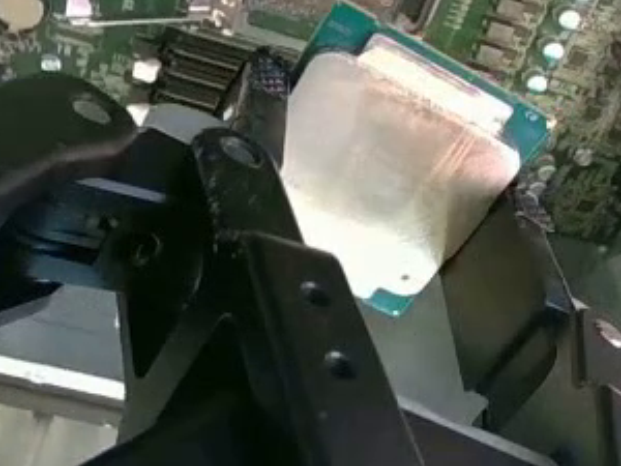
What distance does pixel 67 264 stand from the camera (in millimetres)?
103

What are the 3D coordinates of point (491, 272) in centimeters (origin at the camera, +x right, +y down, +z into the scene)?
(3.1, 0.7, 14.1)

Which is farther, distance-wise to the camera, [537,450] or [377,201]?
[377,201]

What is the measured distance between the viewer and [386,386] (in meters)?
0.079

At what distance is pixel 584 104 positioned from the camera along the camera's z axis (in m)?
0.339

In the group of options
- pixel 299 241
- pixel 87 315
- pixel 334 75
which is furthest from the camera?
pixel 87 315

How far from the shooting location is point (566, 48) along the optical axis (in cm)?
32.4

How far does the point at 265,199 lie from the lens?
0.340ft

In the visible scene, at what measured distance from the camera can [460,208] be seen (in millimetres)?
149

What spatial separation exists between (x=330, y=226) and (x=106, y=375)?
4.39 inches

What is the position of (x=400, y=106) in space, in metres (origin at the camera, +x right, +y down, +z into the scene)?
(0.015, -0.021, 0.137)

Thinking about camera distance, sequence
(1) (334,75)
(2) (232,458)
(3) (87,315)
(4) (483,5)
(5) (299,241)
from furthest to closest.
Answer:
(4) (483,5) > (3) (87,315) > (1) (334,75) > (5) (299,241) > (2) (232,458)

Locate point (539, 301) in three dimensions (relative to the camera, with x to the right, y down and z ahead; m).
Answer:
(0.035, 0.010, 0.125)

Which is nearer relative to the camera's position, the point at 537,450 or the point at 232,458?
the point at 232,458

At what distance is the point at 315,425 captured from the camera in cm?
7.0

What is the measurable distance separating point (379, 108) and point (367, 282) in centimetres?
3.8

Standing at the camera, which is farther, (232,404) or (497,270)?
(497,270)

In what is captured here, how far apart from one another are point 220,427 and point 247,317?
1.3 centimetres

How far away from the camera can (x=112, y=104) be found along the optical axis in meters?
0.106

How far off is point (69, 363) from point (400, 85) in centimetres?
14.4

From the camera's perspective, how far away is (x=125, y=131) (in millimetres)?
103

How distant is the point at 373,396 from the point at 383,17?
26.0 cm
